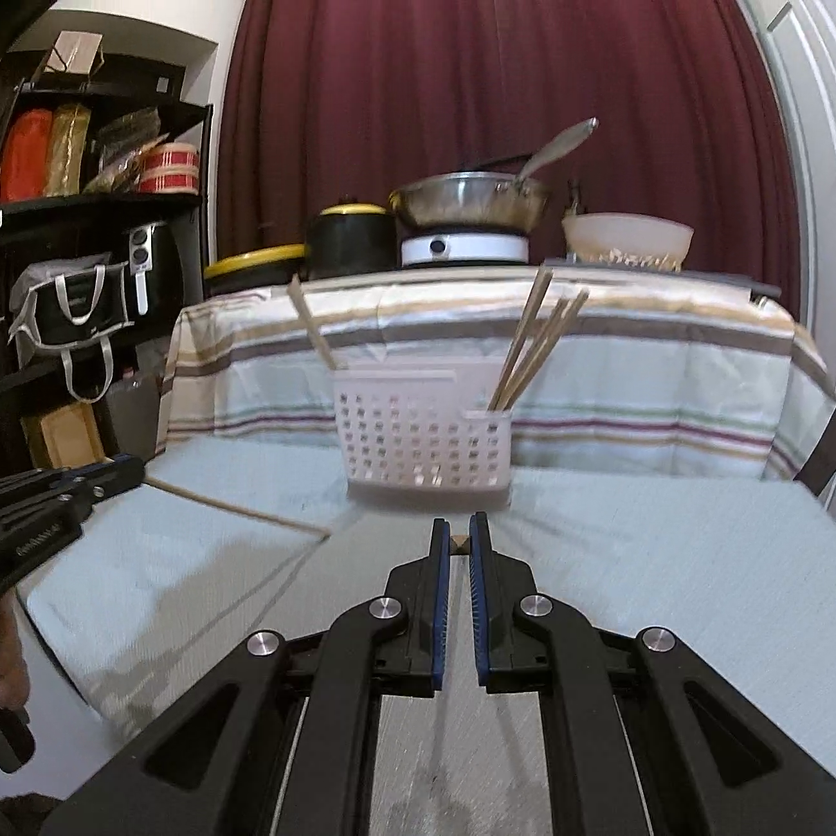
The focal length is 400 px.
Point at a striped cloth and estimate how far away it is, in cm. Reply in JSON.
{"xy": [669, 375], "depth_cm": 48.6}
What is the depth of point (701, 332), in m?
0.45
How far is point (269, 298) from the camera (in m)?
0.72
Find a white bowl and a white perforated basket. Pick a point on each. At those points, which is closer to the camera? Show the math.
White bowl: at (601, 236), depth ≈ 52.8 cm
White perforated basket: at (415, 425), depth ≈ 38.8 cm
Depths: 38.8 < 52.8
Answer: white perforated basket
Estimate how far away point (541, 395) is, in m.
0.55
